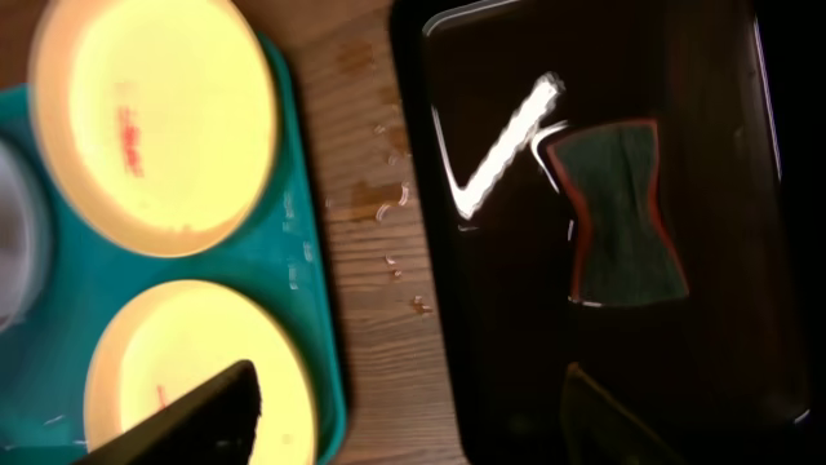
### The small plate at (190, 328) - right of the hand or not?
Nope.

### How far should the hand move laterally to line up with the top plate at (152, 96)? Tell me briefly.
Just about 179 millimetres to the left.

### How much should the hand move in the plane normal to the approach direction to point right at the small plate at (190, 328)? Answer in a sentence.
It's 158 millimetres to the left and 117 millimetres down.

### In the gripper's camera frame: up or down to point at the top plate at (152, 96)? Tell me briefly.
Up.

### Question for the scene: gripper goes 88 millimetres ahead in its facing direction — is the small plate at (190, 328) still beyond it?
Yep.

